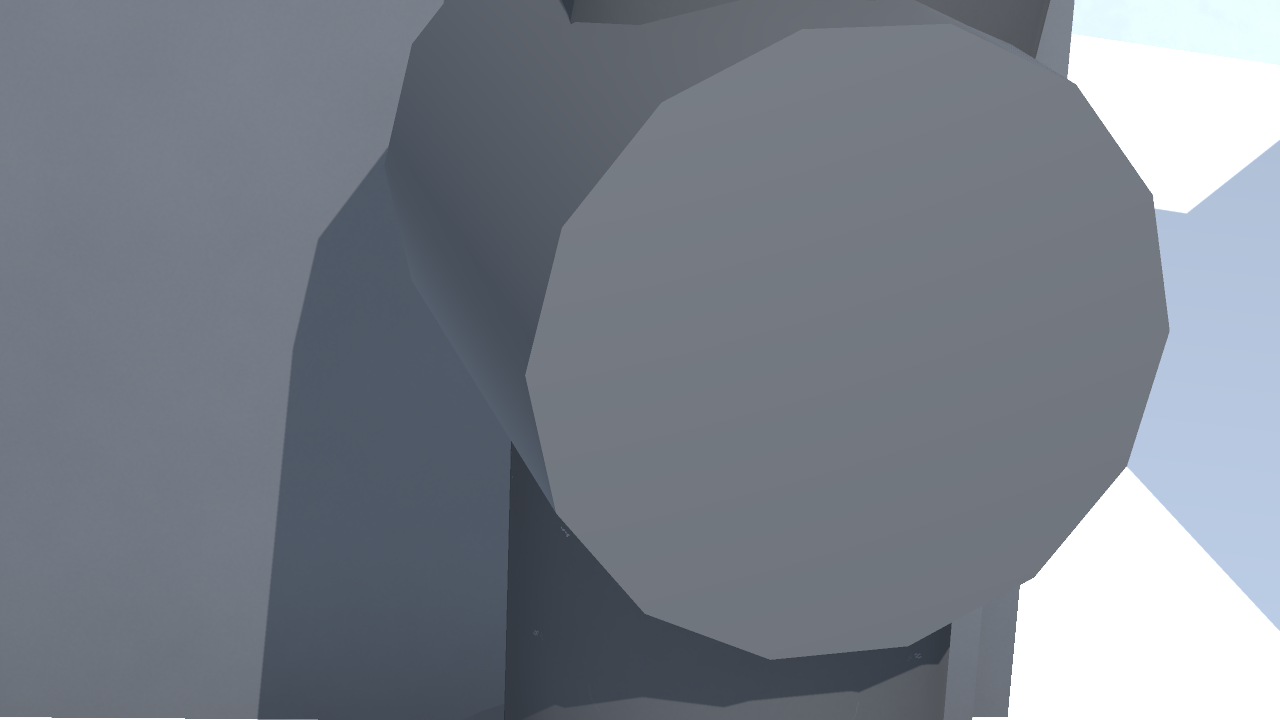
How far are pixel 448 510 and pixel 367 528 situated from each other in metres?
0.017

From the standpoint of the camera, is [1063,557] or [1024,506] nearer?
[1024,506]

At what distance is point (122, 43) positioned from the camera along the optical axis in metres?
0.551

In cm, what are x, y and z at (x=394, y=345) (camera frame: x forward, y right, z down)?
(57.6, -5.0, -0.3)

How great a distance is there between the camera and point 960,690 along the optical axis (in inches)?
24.06

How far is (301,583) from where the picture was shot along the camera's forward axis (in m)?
0.593

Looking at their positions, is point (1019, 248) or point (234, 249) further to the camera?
point (234, 249)

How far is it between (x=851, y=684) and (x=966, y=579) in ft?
0.104

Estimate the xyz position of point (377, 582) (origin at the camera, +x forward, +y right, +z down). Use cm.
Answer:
(59.4, -5.5, 4.7)

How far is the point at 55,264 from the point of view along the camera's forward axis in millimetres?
566

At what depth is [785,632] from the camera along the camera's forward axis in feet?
1.387

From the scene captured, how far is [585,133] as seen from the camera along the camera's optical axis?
0.403 m

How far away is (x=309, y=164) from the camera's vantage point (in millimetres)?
562

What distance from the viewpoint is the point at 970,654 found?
0.608m

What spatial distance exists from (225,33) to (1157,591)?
274mm

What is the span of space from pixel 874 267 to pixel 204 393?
0.696 feet

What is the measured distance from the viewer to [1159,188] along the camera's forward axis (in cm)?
101.7

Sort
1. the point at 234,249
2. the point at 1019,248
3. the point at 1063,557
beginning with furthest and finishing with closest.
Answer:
the point at 1063,557 → the point at 234,249 → the point at 1019,248

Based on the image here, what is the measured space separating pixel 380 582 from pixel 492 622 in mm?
26

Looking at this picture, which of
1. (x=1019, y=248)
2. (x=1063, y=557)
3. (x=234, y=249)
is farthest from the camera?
(x=1063, y=557)

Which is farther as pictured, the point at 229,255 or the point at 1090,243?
the point at 229,255

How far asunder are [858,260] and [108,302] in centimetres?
21.6

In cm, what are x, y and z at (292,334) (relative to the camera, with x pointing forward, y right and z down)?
(57.4, -7.1, -0.5)
